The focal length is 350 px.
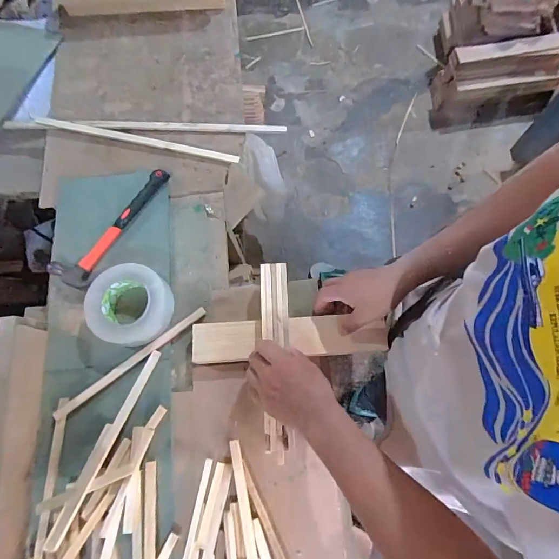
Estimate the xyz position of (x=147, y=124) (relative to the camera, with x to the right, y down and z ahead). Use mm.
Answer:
(-279, -327, 747)

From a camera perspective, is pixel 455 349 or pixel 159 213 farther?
pixel 159 213

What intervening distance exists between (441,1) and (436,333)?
216.5 cm

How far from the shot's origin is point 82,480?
511mm

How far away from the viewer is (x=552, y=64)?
4.651ft

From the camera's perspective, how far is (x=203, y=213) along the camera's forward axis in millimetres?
685

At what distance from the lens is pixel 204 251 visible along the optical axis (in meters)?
0.67

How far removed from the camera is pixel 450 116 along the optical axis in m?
1.58

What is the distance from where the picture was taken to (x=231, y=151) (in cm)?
72.1

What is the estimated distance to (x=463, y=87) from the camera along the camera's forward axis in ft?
4.81

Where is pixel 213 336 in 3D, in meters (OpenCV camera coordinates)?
(-0.106, 0.092, 0.572)

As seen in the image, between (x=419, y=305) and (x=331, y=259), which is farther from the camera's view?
(x=331, y=259)

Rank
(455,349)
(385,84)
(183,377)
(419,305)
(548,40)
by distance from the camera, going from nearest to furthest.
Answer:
(455,349)
(419,305)
(183,377)
(548,40)
(385,84)

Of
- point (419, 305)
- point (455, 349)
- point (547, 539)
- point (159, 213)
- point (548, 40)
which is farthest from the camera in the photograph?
point (548, 40)

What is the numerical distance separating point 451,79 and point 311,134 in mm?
615

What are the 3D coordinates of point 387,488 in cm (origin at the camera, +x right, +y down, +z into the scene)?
(11.1, 21.4, 36.2)

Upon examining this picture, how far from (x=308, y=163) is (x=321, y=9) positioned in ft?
3.13

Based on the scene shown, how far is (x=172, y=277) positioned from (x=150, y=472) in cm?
31.6

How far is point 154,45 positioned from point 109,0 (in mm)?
167

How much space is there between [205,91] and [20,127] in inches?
16.45

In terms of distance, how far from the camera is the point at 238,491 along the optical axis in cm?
52.2

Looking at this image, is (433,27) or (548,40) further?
(433,27)

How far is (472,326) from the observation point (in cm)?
29.7
